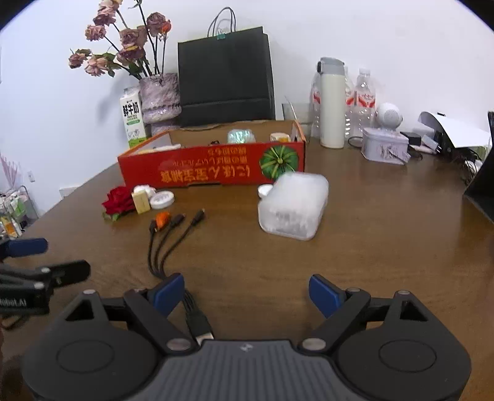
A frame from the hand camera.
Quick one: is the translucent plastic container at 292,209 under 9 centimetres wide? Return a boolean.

True

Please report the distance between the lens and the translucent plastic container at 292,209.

About 22.7 centimetres.

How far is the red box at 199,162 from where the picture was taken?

Roughly 34.7 centimetres.

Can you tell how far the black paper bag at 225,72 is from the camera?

It's about 50.5 centimetres away.

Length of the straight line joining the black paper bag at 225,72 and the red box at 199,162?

Roughly 33.4 centimetres.

